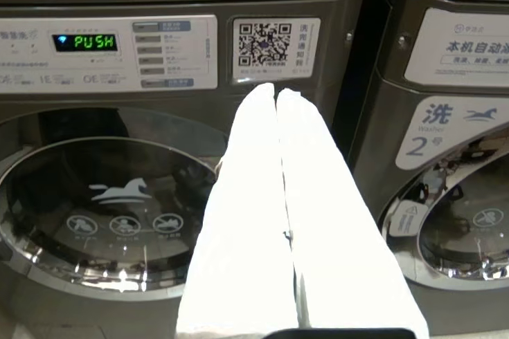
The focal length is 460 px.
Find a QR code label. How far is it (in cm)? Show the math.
Pixel: (275, 43)
Edges: (233, 50), (316, 49)
Apparent span = √((316 - 233)² + (50 - 49)²) = 83 px
Actual span ≈ 10.0 cm
Distance = focal length · actual span / apparent span = 460 · 10.0 / 83 = 55.4 cm
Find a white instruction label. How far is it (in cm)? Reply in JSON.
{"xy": [478, 50], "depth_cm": 55.1}
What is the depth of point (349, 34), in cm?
56.8
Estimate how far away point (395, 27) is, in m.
0.57
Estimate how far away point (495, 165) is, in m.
0.74
